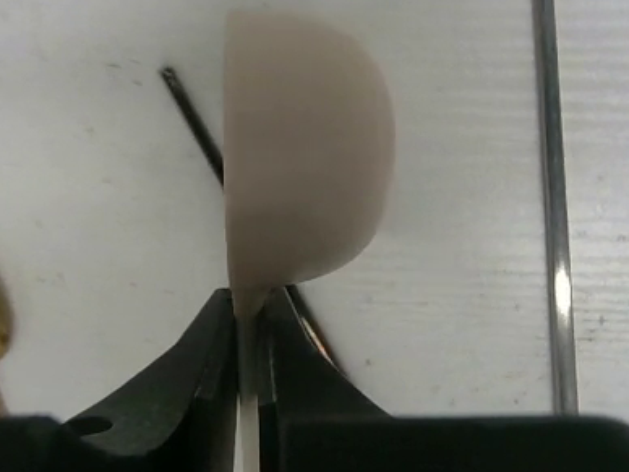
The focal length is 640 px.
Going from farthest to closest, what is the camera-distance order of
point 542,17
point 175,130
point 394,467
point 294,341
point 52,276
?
point 52,276
point 175,130
point 542,17
point 294,341
point 394,467

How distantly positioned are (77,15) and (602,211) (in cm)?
14.3

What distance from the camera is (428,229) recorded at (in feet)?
0.560

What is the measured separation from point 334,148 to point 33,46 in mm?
87

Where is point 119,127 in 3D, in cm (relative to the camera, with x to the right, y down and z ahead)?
(-5.4, -3.0, 17.3)

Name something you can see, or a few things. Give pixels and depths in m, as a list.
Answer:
- cream spoon (305,167): 0.159 m
- silver chopstick (548,137): 0.156 m

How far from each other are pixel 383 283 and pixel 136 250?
7.3 cm

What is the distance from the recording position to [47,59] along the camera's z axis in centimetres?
16.8

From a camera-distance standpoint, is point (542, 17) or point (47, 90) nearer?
point (542, 17)

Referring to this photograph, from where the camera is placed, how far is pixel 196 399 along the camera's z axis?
83 mm

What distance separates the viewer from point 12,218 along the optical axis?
19.1 centimetres

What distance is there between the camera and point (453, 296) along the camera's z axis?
0.177 meters

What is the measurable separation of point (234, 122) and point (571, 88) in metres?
0.080

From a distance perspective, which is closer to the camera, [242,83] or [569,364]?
[242,83]

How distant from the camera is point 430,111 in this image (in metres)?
0.158

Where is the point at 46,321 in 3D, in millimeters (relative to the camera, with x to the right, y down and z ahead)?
(-88, 28, 204)

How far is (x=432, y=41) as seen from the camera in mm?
152

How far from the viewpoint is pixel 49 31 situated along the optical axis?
0.165 m
